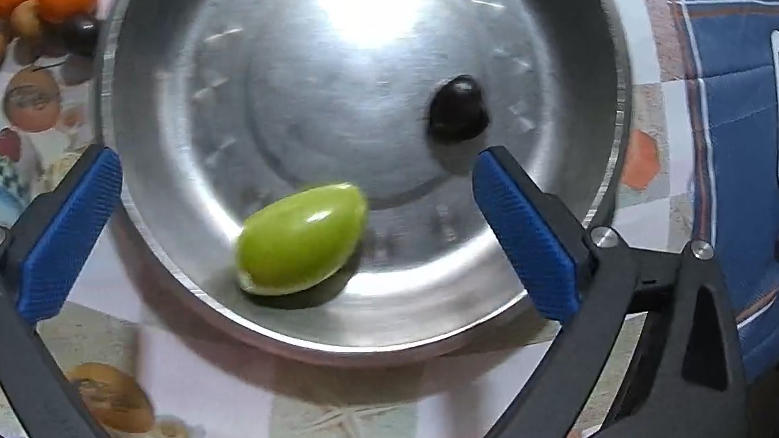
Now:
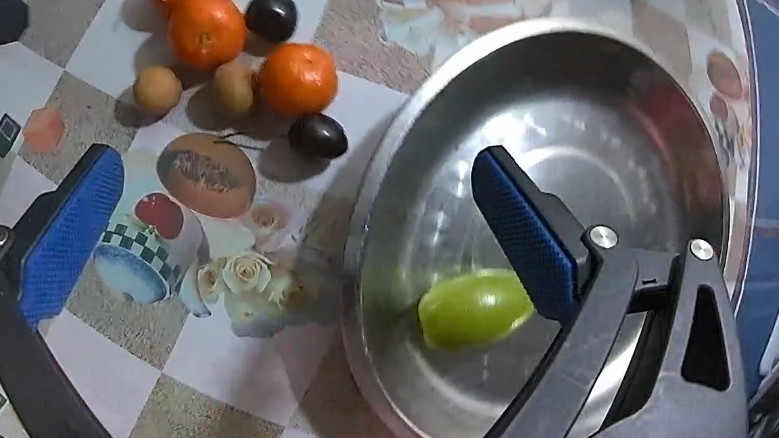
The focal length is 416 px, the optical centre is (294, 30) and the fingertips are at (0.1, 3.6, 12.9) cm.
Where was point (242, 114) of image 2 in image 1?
[39, 39]
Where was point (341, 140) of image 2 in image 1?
[96, 28]
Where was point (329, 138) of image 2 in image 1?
[84, 29]
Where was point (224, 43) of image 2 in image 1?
out of view
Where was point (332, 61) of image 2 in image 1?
out of view
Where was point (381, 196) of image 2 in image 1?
[114, 59]
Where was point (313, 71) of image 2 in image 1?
out of view
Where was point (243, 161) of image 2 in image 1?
[50, 78]
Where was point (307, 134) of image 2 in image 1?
[77, 34]
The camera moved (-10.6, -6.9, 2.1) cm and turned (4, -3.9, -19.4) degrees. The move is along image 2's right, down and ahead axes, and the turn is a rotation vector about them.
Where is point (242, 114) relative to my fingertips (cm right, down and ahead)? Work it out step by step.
Match in image 1: (39, 39)
Lens distortion: too large to triangulate
Estimated depth ≈ 19.7 cm
Right of the camera = (x - centre x) * depth / focal length = (242 - 294) * 19.7 / 416 = -2.5 cm
Down from the camera = (y - centre y) * depth / focal length = (114 - 30) * 19.7 / 416 = 4.0 cm
From the fingertips = (right, down, depth) - fingertips = (-2.5, 4.0, 19.7) - (0.1, 3.6, 12.9) = (-2.6, 0.4, 6.8) cm
Between the fingers? no
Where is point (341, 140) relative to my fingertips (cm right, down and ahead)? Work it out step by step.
Match in image 1: (96, 28)
Lens distortion: too large to triangulate
Estimated depth ≈ 18.0 cm
Right of the camera ≈ 2.1 cm
Down from the camera ≈ 4.9 cm
From the fingertips = (right, down, depth) - fingertips = (2.1, 4.9, 18.0) - (0.1, 3.6, 12.9) = (2.0, 1.3, 5.1) cm
Between the fingers? no
